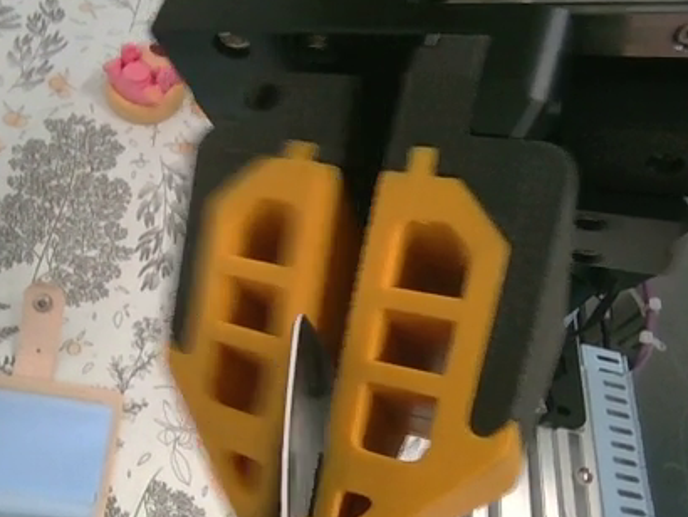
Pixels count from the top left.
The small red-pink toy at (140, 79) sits 45.7 centimeters from the camera.
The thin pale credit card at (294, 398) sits 9.4 centimeters from the camera.
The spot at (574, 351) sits 47.5 centimeters from the camera.
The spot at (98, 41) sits 51.0 centimeters from the camera.
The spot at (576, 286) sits 42.0 centimeters from the camera.
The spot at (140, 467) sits 34.0 centimeters from the camera.
